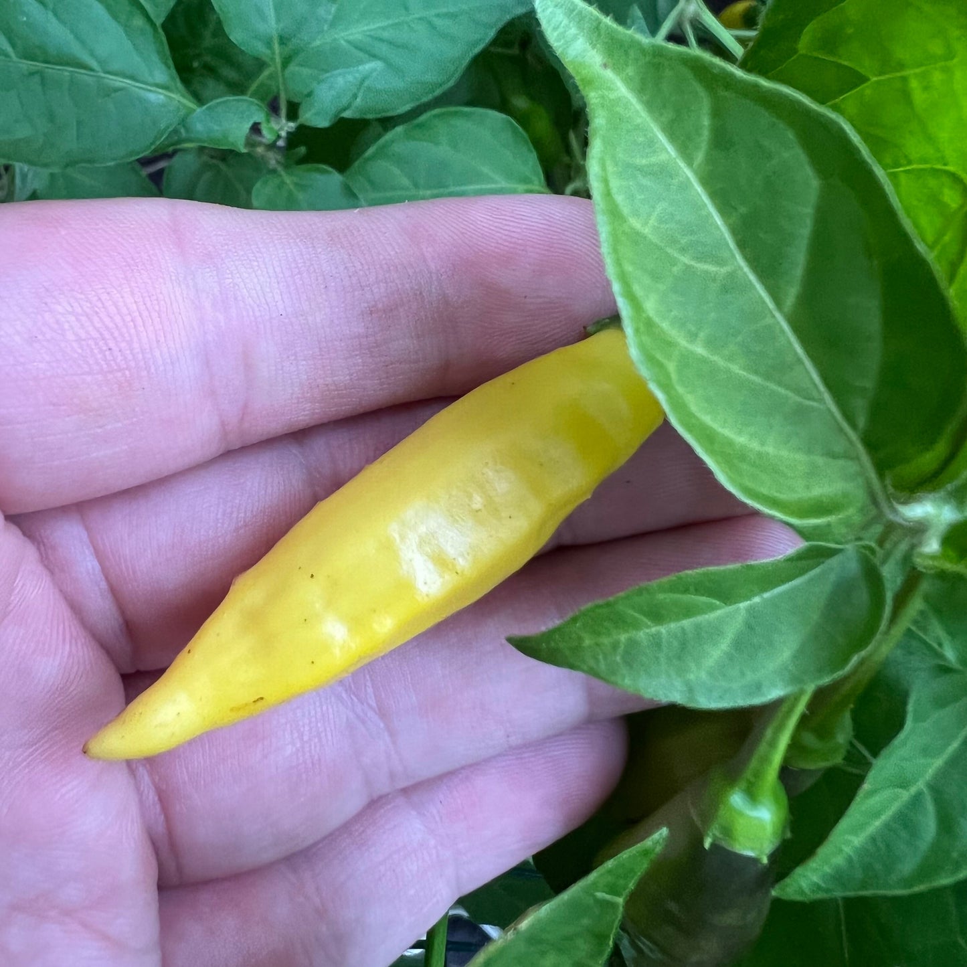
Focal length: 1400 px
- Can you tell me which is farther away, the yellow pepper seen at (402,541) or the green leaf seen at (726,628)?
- the yellow pepper
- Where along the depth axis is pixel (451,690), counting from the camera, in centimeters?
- about 20.0 centimeters
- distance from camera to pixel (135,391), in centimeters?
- about 17.8 centimeters
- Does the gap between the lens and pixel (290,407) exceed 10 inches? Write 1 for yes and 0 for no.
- 0
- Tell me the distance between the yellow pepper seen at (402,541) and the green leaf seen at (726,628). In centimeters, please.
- about 4.4 centimeters
